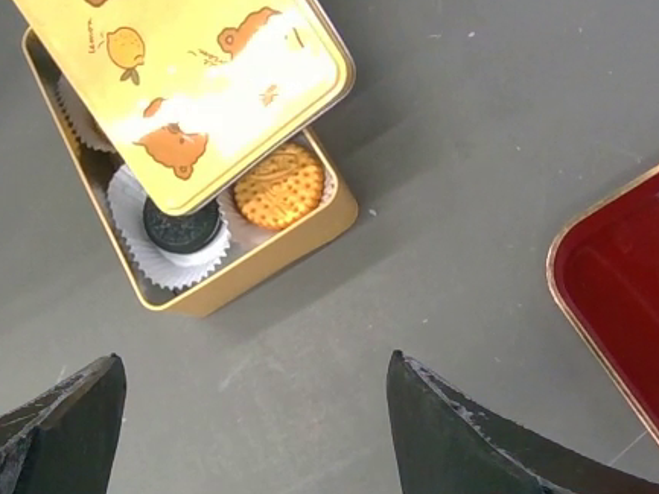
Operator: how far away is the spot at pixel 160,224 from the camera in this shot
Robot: roughly 32.8cm
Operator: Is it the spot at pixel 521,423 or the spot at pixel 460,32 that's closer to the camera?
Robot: the spot at pixel 521,423
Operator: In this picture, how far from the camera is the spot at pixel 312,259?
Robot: roughly 32.5cm
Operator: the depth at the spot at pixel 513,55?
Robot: roughly 32.3cm
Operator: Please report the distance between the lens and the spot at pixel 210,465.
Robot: roughly 31.5cm
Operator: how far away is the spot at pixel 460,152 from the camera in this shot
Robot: roughly 31.9cm
